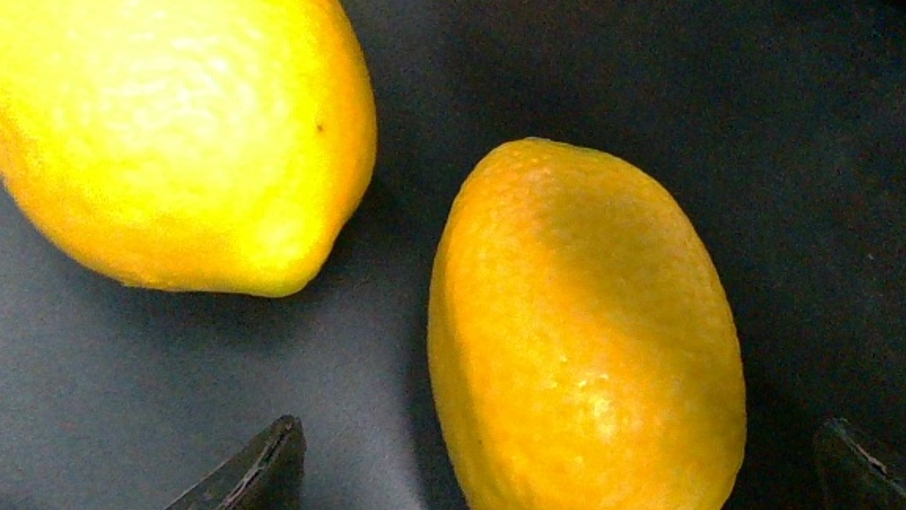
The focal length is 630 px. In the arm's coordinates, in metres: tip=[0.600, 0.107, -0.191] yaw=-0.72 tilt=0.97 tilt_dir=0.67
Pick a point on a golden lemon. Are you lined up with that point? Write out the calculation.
Golden lemon: at (590, 364)
Going straight down, the gripper lands at: (553, 441)
Gap right in the image ≈ 0.000 m
Gap up in the image ≈ 0.008 m
Image right, in the arm's axes = (cos(yaw), sin(yaw)) = (cos(-0.72), sin(-0.72)) = (0.752, -0.659)
Image up, in the arm's axes = (-sin(yaw), cos(yaw)) = (0.659, 0.752)
Move = gap right × image right + gap up × image up = 0.000 × (0.752, -0.659) + 0.008 × (0.659, 0.752) = (0.005, 0.006) m
Goal = tip + move = (0.600, 0.107) + (0.005, 0.006) = (0.605, 0.113) m
Length of the move = √(0.005² + 0.006²) = 0.008 m
Lined up (within 0.02 m)? 0.008 < 0.02, so yes
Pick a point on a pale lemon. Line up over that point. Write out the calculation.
Pale lemon: at (175, 90)
Going straight down, the gripper lands at: (553, 441)
Gap right in the image ≈ -0.061 m
Gap up in the image ≈ 0.041 m
Image right, in the arm's axes = (cos(yaw), sin(yaw)) = (cos(-0.72), sin(-0.72)) = (0.752, -0.659)
Image up, in the arm's axes = (-sin(yaw), cos(yaw)) = (0.659, 0.752)
Move = gap right × image right + gap up × image up = -0.061 × (0.752, -0.659) + 0.041 × (0.659, 0.752) = (-0.019, 0.071) m
Goal = tip + move = (0.600, 0.107) + (-0.019, 0.071) = (0.581, 0.178) m
Length of the move = √((-0.019)² + 0.071²) = 0.073 m
Lined up before the move (within 0.02 m)? 0.073 ≥ 0.02, so no
